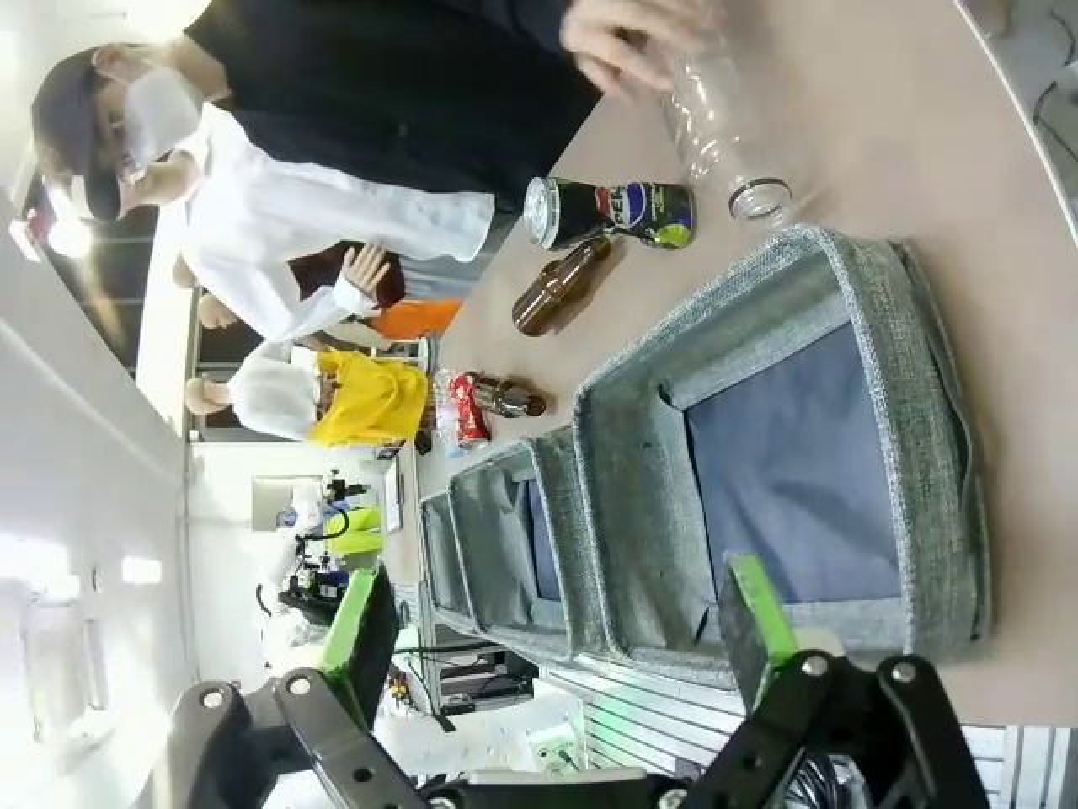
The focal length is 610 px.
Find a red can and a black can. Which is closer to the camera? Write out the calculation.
Red can: at (474, 433), depth: about 97.7 cm
Black can: at (566, 211), depth: about 43.3 cm
Depths: 43.3 < 97.7
Closer to the camera: black can
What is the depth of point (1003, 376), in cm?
23.8
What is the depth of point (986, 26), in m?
0.210
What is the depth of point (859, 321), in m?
0.234
